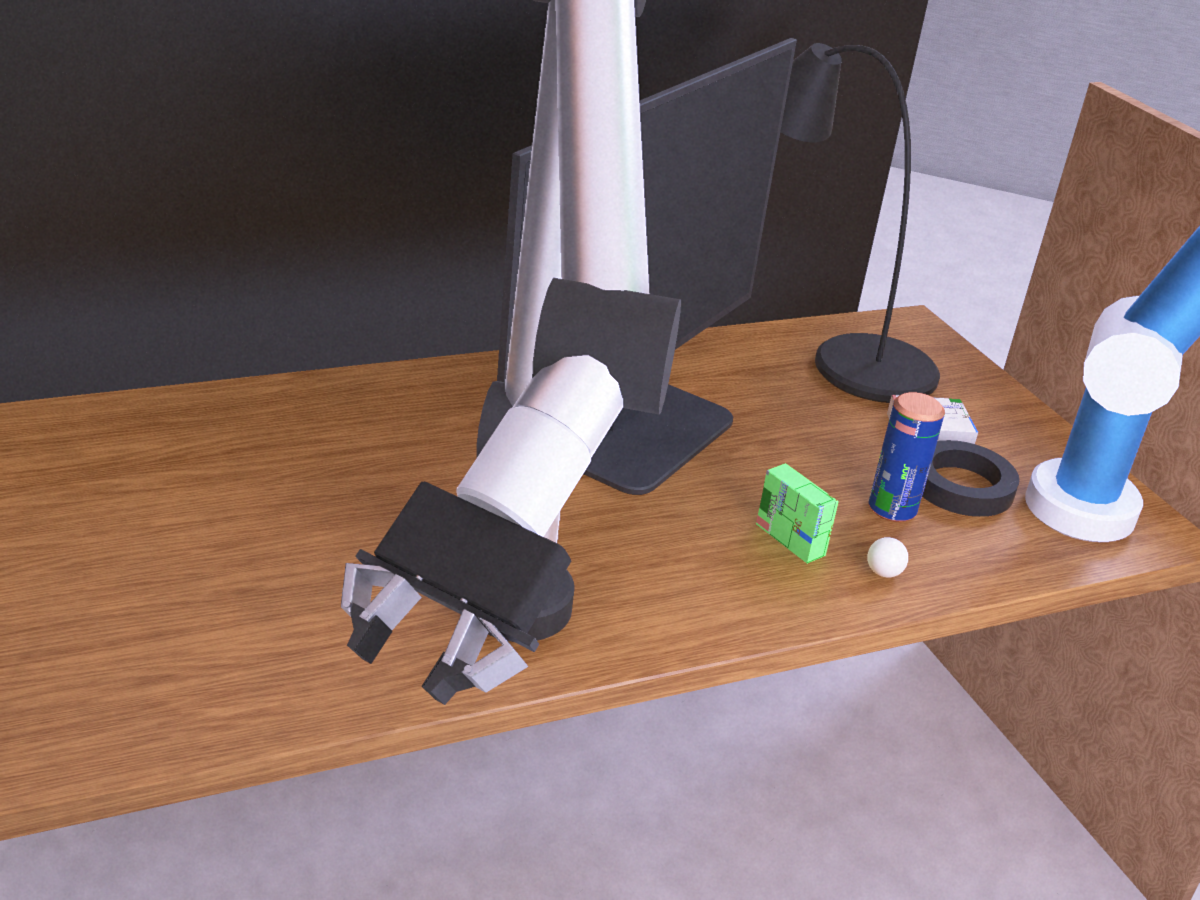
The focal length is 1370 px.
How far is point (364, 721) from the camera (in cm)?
113.0
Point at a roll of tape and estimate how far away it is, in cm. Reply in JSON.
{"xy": [970, 496], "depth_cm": 146.7}
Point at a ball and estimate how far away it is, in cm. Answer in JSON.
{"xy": [887, 557], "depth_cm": 134.5}
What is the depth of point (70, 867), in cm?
178.8
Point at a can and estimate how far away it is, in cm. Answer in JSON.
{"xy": [906, 456], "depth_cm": 140.6}
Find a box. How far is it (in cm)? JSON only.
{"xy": [796, 513], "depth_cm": 136.8}
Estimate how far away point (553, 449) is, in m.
0.82
